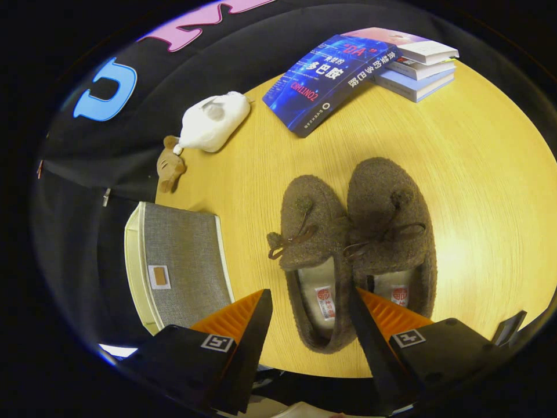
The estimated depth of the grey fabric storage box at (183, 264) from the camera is 28.2 cm.
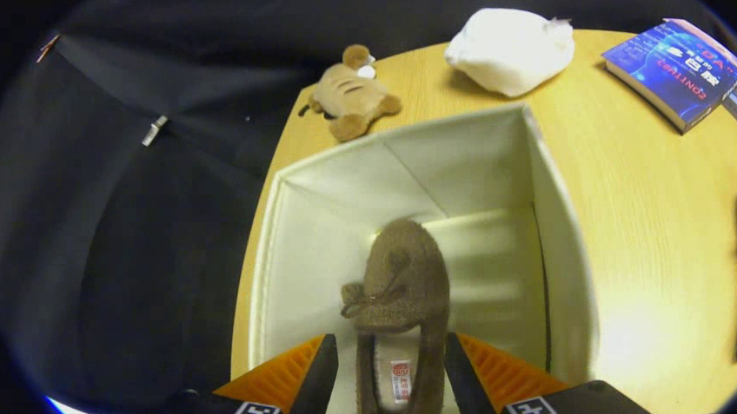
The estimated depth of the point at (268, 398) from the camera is 7.7 cm.
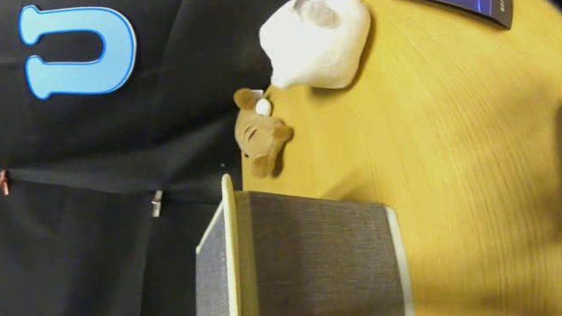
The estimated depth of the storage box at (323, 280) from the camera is 18.9 cm.
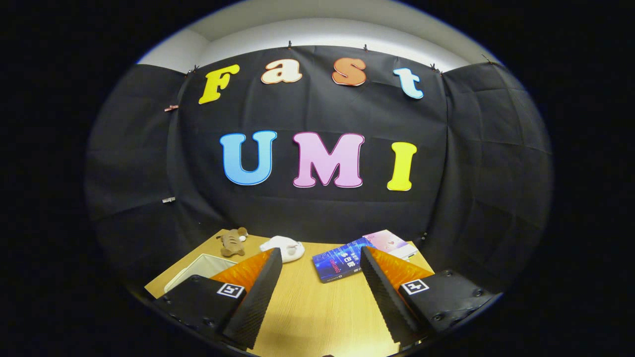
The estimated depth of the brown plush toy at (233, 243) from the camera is 66.7 cm.
